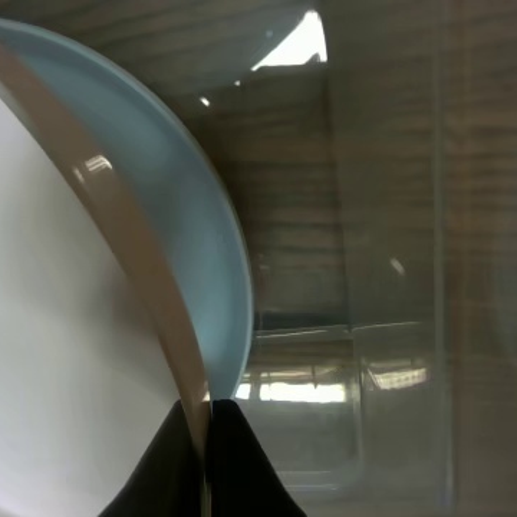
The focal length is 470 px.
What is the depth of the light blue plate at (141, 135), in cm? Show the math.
Real size ≈ 13.6 cm
Edge pixels: (55, 34), (249, 343)
Apparent size = √((249 − 55)² + (343 − 34)²) = 365 px
Depth = focal length × real size ÷ apparent size = 470 × 13.6 ÷ 365 = 17.5 cm
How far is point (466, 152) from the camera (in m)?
0.158
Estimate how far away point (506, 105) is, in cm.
15.1
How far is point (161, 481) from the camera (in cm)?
6.2
